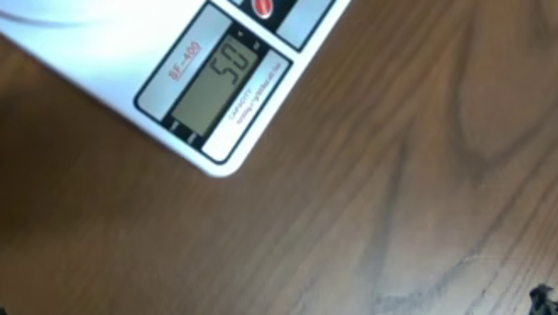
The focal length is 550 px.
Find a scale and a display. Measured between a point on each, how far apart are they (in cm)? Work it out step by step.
Scale: at (185, 34), depth ≈ 27.7 cm
Display: at (229, 66), depth ≈ 28.2 cm
Difference across the image ≈ 2.7 cm
Depth difference = 28.2 − 27.7 = 0.5 cm
Total distance = √(difference across the image² + depth difference²) = √(2.7² + 0.5²) = 2.7 cm
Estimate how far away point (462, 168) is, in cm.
31.0
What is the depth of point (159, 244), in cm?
28.0
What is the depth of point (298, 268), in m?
0.287
